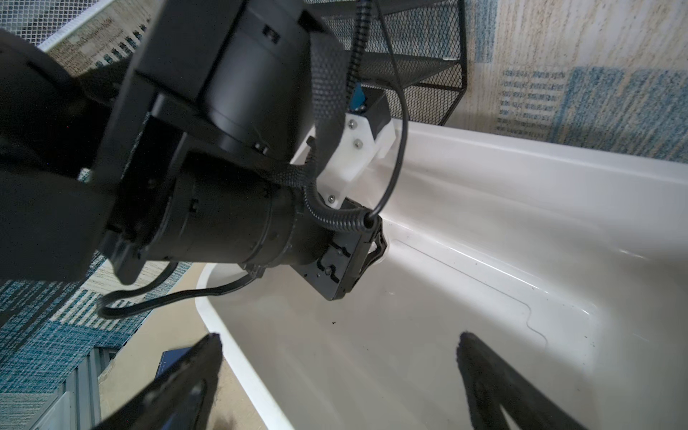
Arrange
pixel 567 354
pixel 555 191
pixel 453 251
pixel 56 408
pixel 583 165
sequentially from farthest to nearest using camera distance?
pixel 56 408, pixel 453 251, pixel 567 354, pixel 555 191, pixel 583 165

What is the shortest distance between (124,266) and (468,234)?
12.12 inches

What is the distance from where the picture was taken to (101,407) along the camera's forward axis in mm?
432

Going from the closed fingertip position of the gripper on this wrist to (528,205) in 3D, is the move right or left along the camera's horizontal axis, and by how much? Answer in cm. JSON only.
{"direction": "right", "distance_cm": 15.7}

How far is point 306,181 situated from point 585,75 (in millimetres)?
342

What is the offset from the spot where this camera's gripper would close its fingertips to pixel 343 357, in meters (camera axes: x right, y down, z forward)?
(0.005, 0.124, 0.216)

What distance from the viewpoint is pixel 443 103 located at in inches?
14.27

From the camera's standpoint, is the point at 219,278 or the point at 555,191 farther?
the point at 219,278

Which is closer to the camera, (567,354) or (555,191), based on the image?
(555,191)

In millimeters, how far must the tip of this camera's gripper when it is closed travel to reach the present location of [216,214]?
76

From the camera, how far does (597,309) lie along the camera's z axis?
23.4cm

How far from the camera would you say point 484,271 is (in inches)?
11.40

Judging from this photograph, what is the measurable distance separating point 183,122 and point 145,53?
0.020 meters

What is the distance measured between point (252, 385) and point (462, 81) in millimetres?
390

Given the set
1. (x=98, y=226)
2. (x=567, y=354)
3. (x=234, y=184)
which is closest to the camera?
(x=98, y=226)

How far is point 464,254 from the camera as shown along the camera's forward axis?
0.307 m

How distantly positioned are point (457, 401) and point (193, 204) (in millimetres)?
292

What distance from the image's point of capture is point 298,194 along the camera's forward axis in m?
0.150

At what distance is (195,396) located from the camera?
80 mm

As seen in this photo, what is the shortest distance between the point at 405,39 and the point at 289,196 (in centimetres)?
33.5

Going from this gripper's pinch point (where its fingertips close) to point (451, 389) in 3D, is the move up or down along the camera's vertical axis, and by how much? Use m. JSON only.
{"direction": "down", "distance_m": 0.121}

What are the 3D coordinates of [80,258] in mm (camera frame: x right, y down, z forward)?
(-83, 14, 77)

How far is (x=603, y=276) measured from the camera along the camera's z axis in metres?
0.198

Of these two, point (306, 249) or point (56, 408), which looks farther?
point (56, 408)

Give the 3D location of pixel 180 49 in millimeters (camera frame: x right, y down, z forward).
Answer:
(-52, -50, 80)

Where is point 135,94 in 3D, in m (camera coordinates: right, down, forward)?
(-0.065, -0.035, 0.077)

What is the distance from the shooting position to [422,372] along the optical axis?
267 mm
